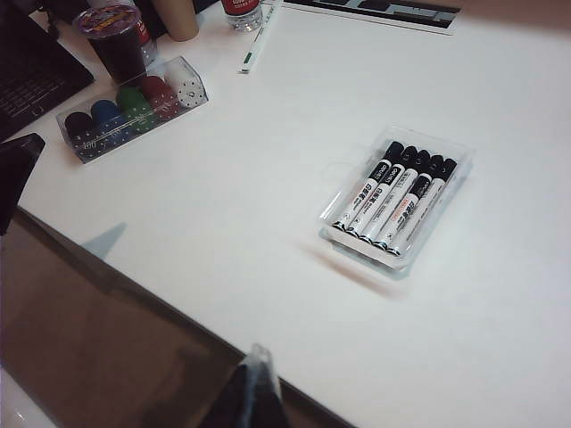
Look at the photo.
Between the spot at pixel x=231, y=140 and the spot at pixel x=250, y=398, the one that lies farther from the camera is the spot at pixel x=231, y=140.
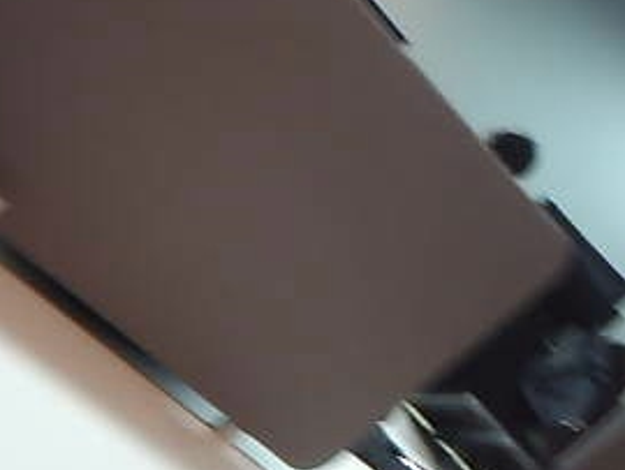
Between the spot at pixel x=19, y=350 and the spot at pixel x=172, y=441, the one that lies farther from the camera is the spot at pixel x=172, y=441.
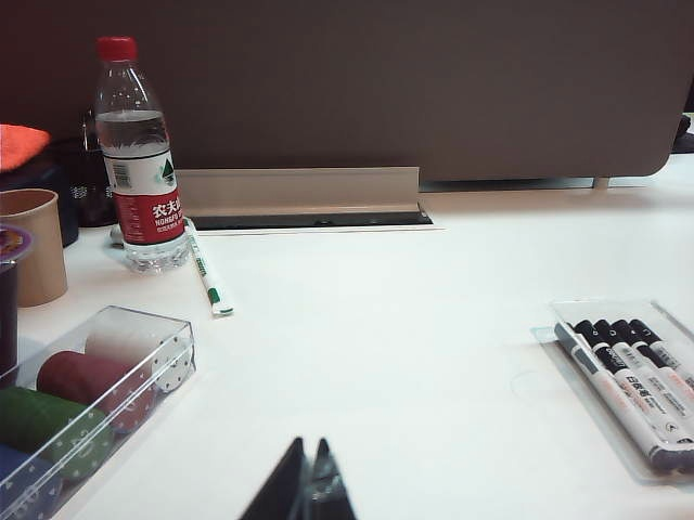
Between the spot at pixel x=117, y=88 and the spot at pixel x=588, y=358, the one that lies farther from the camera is the spot at pixel x=117, y=88.
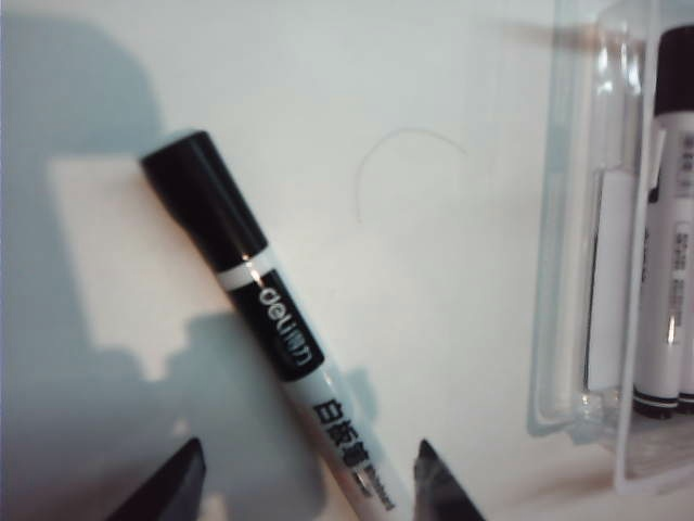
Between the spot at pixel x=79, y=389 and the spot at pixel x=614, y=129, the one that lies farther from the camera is the spot at pixel x=614, y=129.
